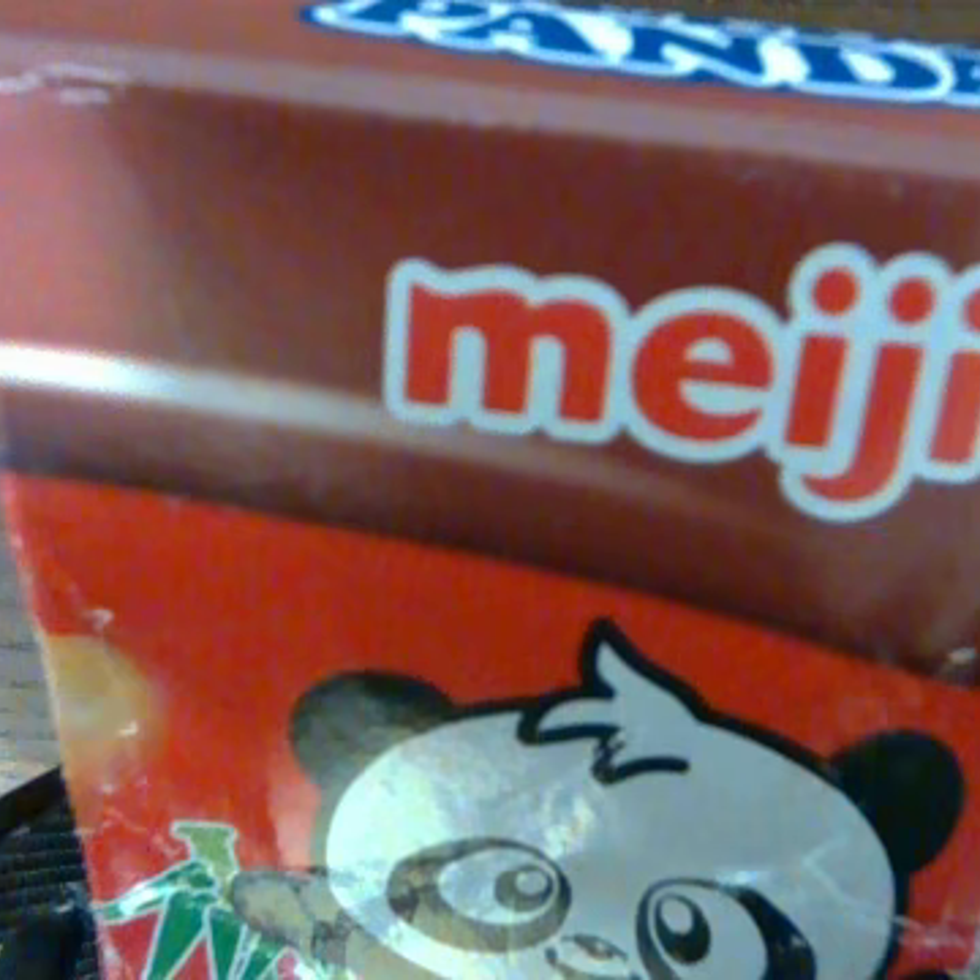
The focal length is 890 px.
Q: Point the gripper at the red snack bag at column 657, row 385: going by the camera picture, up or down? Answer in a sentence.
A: Shift up, then it points at the red snack bag.
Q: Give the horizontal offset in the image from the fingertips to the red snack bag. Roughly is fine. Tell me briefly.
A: It comes to 7 mm right.
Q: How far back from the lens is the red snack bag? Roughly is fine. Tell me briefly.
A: I'd say 47 mm.
